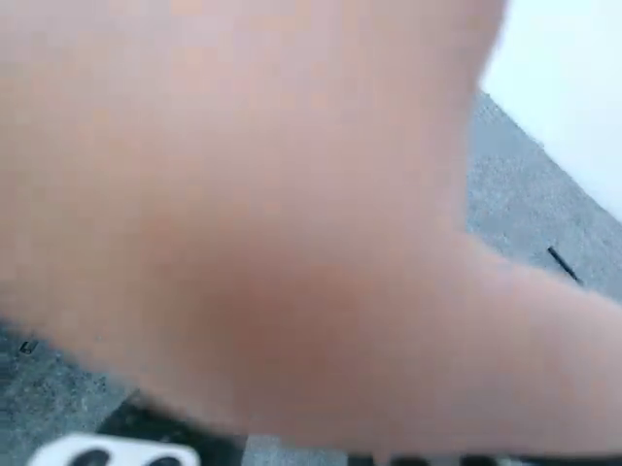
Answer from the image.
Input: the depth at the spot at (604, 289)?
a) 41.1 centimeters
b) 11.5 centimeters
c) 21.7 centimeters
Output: a
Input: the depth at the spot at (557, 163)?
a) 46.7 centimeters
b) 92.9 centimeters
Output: a
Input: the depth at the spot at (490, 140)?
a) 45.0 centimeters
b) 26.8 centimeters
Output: a
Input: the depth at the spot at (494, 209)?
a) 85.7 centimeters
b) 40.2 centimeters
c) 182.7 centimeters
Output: b
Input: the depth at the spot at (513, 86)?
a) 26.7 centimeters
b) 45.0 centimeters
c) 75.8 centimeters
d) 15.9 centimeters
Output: b
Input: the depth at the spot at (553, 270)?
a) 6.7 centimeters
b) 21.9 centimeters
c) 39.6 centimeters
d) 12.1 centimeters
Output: c
